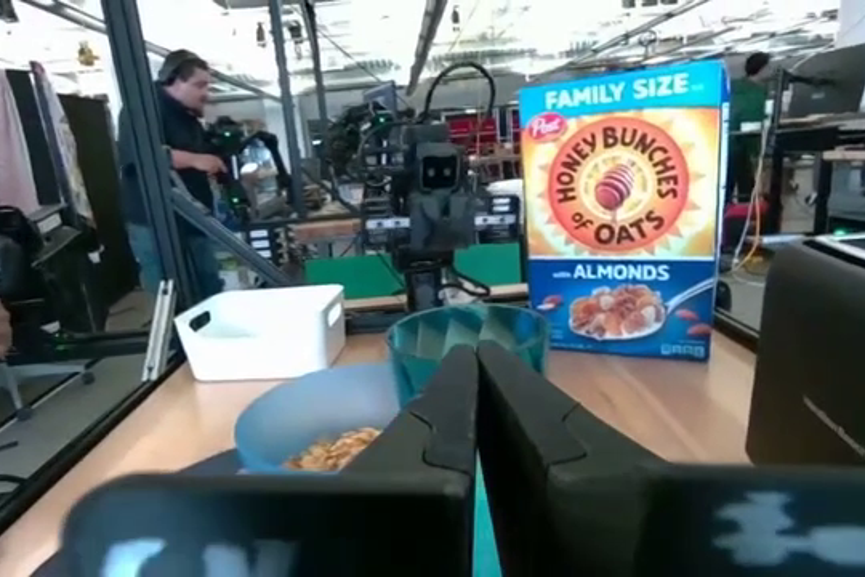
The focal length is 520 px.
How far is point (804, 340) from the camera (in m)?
0.293
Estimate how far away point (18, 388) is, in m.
2.665
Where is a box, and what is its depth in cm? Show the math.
Pixel: (620, 130)
Edges: (623, 74), (623, 353)
Size in the image = 353 − 74 = 279 px
Actual size ≈ 30.2 cm
Depth = focal length × actual size / size in the image = 520 × 30.2 / 279 = 56.3 cm
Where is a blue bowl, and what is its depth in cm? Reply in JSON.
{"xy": [340, 399], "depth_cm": 46.7}
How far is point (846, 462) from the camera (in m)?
0.254
